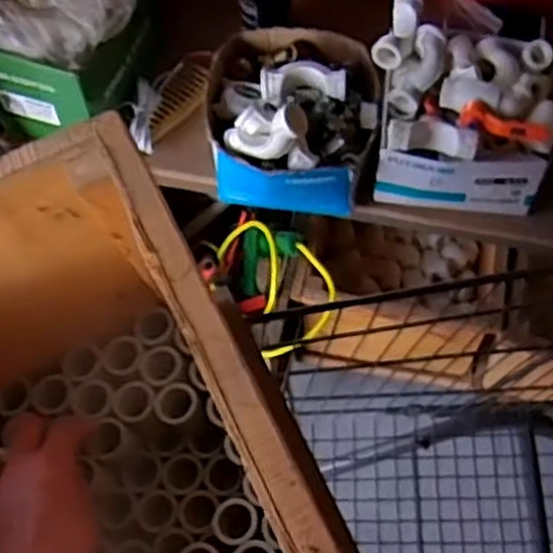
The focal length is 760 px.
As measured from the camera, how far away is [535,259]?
45.36 inches

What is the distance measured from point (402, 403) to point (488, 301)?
318 mm

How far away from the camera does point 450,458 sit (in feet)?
3.08

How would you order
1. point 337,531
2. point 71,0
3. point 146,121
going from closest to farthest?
point 337,531 → point 71,0 → point 146,121

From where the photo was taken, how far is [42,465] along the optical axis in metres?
0.48

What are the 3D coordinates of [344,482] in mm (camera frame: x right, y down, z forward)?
(84, 253, 914)

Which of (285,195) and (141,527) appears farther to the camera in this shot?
(285,195)

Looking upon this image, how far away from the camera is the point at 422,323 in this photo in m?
1.31

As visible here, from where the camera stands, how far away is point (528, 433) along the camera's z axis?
38.77 inches

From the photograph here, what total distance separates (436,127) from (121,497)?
1.813ft

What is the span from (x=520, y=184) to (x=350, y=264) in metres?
0.46

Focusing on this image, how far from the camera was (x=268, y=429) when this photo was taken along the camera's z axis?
34.4 centimetres

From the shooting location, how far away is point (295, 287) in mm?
1171

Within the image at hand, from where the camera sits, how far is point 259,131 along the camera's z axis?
2.897 feet

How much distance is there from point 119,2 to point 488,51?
438 mm

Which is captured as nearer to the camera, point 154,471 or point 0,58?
point 154,471

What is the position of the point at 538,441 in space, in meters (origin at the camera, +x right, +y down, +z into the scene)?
(0.357, 0.224, 0.994)

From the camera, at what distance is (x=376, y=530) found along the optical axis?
0.89 metres

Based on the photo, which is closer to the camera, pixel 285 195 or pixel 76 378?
pixel 76 378

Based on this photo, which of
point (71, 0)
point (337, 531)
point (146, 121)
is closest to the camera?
point (337, 531)

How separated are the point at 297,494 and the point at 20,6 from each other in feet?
2.44

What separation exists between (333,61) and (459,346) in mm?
473

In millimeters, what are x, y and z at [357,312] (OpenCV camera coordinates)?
(142, 63, 1318)
